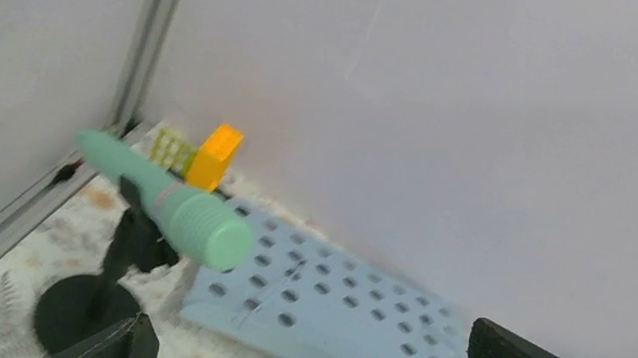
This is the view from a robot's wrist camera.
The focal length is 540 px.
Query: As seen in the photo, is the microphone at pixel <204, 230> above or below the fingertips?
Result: above
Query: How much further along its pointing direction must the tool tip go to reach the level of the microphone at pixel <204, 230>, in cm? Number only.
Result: 14.6
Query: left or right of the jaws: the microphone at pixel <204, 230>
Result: left
